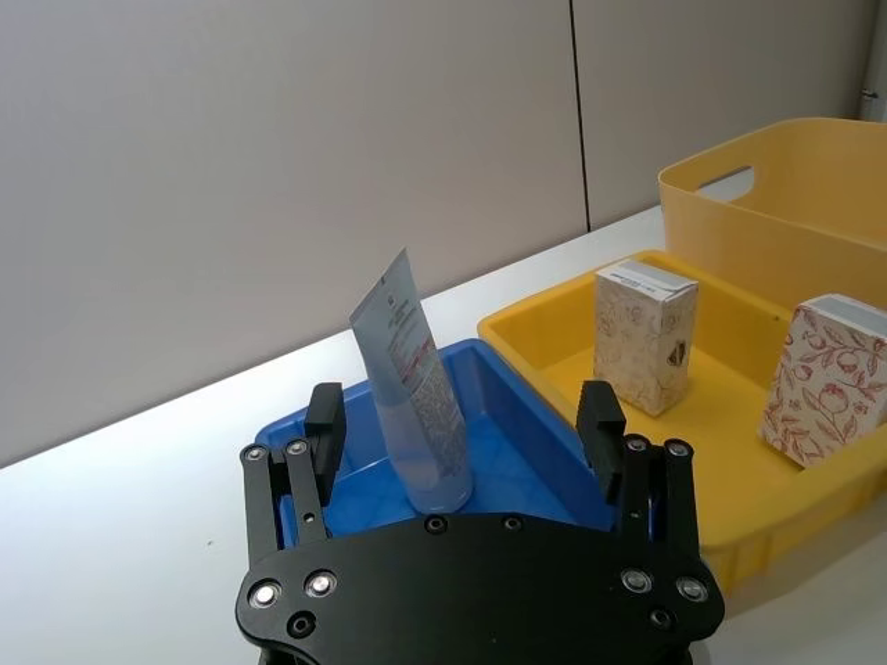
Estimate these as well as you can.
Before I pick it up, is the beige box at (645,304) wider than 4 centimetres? yes
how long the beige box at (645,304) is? 9.9 centimetres
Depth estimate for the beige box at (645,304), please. 34.6 centimetres
